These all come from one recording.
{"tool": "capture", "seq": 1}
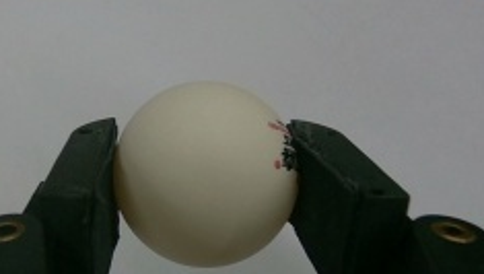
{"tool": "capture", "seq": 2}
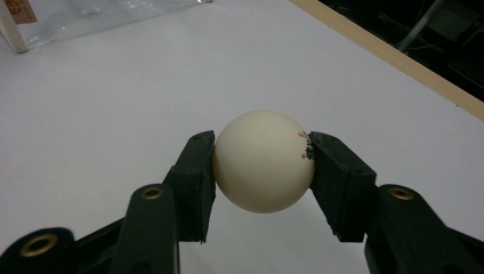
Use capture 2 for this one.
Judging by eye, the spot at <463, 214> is 22.2 cm from the camera.
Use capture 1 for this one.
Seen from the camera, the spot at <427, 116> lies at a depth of 26.5 cm.
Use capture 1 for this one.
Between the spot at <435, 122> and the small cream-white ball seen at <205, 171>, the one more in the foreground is the small cream-white ball seen at <205, 171>.
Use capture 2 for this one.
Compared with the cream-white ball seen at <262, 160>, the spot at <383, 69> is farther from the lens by 24.9 cm.
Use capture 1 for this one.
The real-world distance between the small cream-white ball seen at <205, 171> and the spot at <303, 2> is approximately 23.3 cm.
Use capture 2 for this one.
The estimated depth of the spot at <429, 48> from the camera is 146.9 cm.
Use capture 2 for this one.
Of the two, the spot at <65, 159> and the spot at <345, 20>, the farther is the spot at <345, 20>.
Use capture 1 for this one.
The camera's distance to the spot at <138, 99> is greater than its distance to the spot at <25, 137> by 2.9 cm.
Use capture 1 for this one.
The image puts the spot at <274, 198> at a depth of 8.7 cm.
